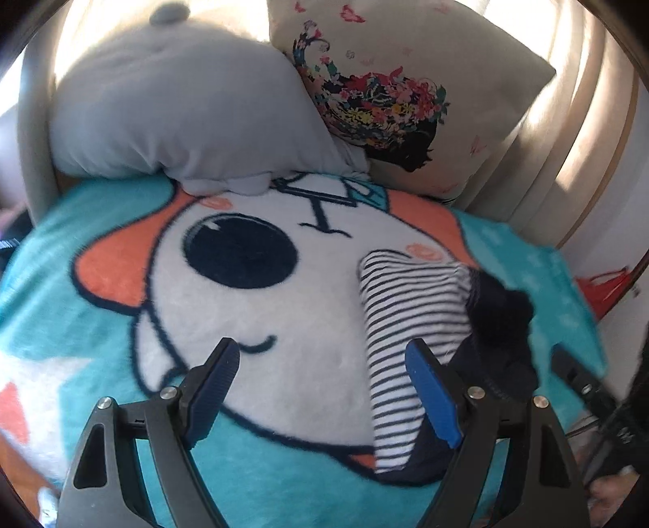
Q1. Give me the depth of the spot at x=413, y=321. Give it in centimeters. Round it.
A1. It's about 15cm away.

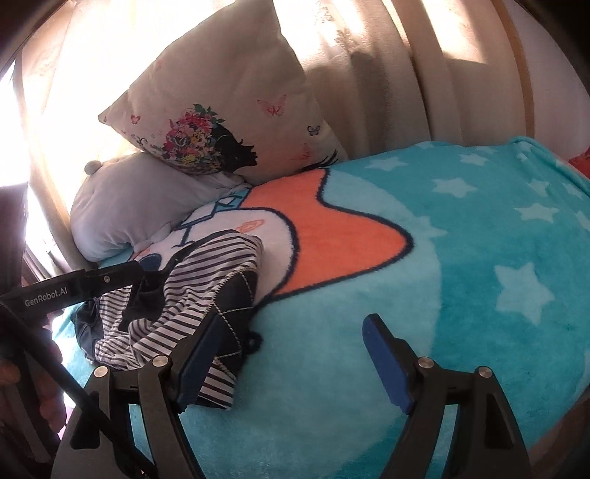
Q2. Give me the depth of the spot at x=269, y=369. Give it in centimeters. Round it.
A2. It's about 13cm away.

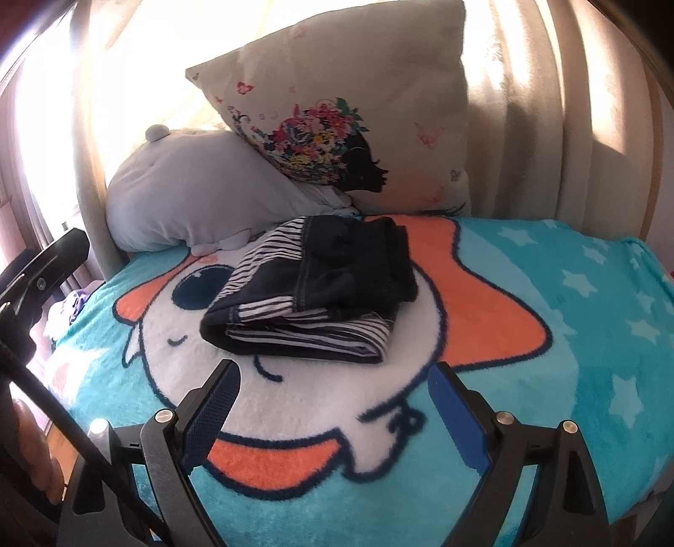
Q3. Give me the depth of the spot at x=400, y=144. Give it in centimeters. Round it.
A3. It's about 26cm away.

